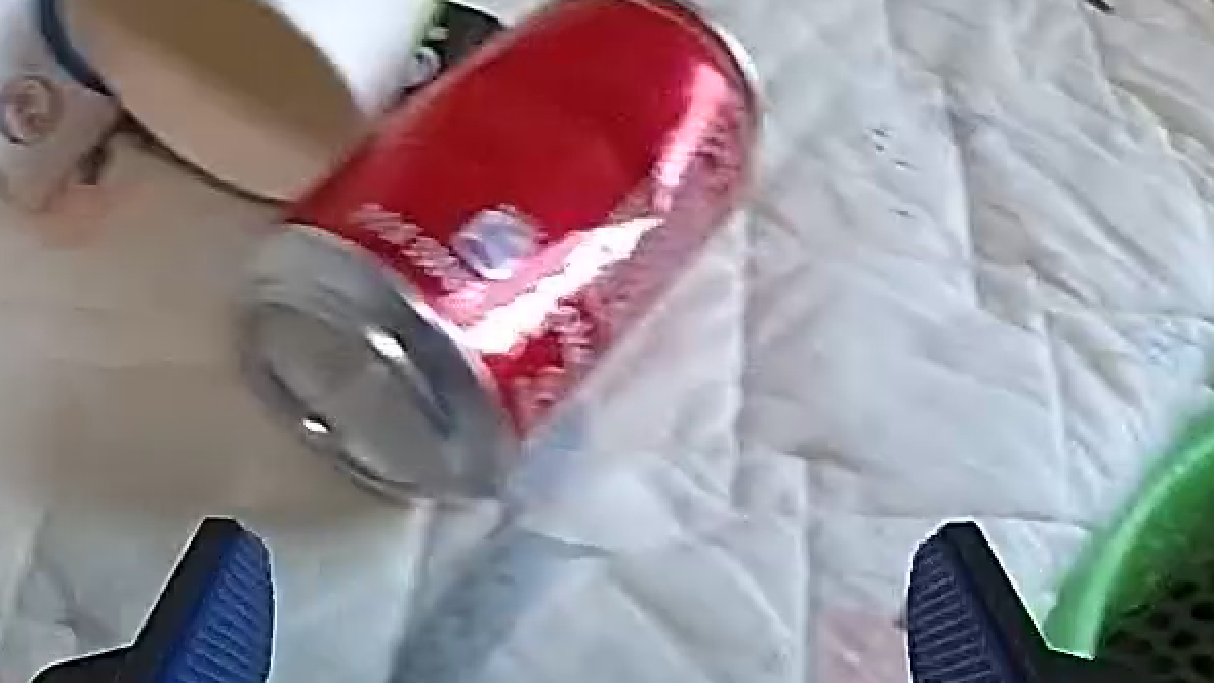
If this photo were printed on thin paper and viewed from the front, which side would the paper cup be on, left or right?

Left

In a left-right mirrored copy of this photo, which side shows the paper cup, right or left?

Right

